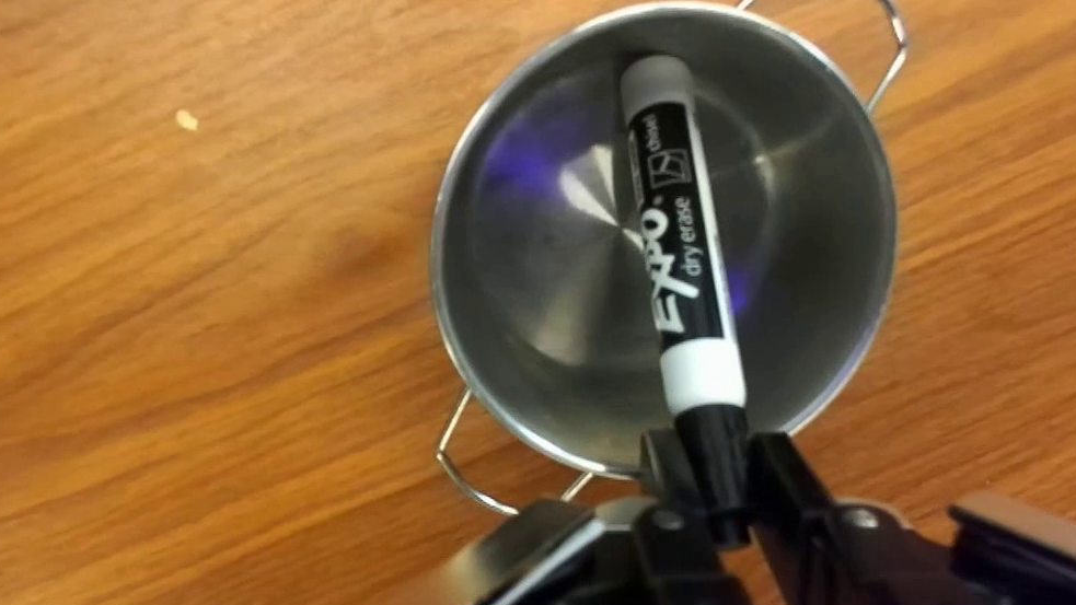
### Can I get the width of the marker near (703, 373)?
Approx. 1.6cm.

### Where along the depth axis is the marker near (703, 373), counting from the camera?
Approx. 16.0cm.

